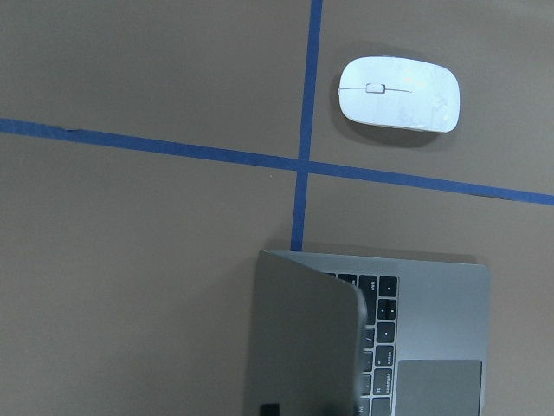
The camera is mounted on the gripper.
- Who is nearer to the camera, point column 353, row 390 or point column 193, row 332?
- point column 353, row 390
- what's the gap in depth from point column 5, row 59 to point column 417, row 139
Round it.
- roughly 0.08 m
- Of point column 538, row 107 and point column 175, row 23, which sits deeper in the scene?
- point column 538, row 107
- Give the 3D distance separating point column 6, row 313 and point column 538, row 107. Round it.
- roughly 0.49 m
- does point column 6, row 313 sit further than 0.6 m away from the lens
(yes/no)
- no
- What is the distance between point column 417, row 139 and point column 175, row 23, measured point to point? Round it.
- roughly 0.23 m
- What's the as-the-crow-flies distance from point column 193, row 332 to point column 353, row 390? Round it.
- roughly 0.17 m
